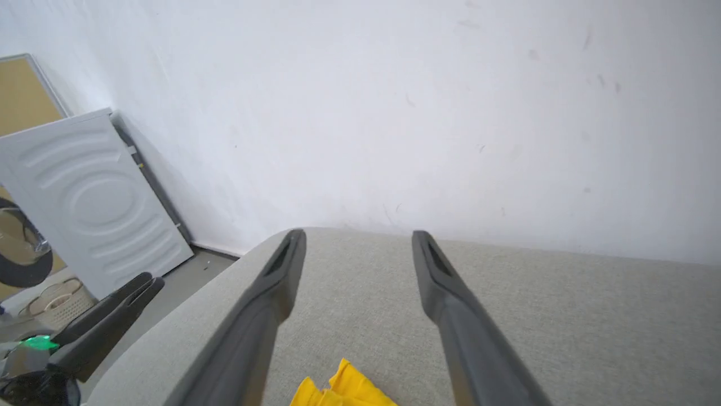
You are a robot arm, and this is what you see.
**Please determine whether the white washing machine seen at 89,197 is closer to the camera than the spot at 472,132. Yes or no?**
no

